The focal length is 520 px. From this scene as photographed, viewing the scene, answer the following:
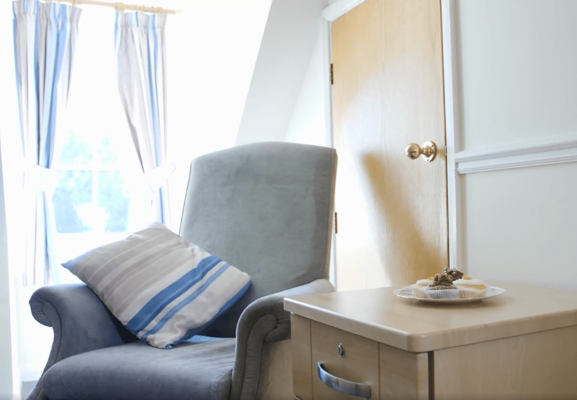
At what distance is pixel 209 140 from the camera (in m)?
3.11

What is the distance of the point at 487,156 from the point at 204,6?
2200mm

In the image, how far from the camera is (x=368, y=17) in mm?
1914

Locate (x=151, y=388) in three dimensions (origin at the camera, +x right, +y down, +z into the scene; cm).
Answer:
(-33, 45, 124)

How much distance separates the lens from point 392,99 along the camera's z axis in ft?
5.92

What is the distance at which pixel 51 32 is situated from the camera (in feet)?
8.61

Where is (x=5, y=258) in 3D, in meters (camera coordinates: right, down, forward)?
(-1.21, 0.25, 2.22)

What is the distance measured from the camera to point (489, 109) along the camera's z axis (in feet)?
4.55

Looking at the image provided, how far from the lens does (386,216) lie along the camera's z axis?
184cm

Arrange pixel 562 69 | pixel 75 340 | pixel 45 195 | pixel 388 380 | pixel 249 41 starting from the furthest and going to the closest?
pixel 249 41 → pixel 45 195 → pixel 75 340 → pixel 562 69 → pixel 388 380

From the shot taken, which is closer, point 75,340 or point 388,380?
point 388,380

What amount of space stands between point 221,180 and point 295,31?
80cm

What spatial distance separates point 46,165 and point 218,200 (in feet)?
3.92

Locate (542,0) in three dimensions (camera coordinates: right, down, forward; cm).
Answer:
(60, -47, 123)

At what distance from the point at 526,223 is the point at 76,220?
7.86ft

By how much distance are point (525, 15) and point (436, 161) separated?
0.48m

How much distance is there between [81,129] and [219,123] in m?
0.77

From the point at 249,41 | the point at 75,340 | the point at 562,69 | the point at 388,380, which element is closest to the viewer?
the point at 388,380

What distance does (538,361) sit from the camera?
32.2 inches

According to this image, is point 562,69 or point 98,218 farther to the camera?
point 98,218

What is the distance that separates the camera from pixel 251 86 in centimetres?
238

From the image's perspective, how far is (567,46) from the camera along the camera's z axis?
1.17 meters
